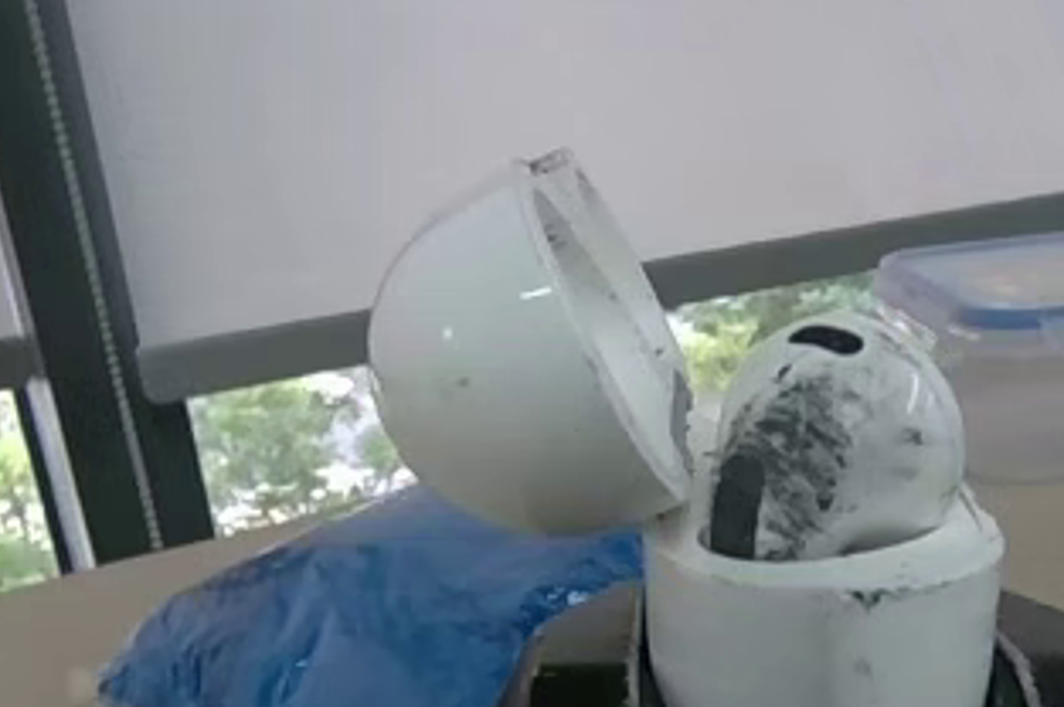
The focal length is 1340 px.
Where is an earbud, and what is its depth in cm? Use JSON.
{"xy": [837, 463], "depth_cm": 6.8}
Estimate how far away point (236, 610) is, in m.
0.36
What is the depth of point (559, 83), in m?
0.72
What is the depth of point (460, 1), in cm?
68.3
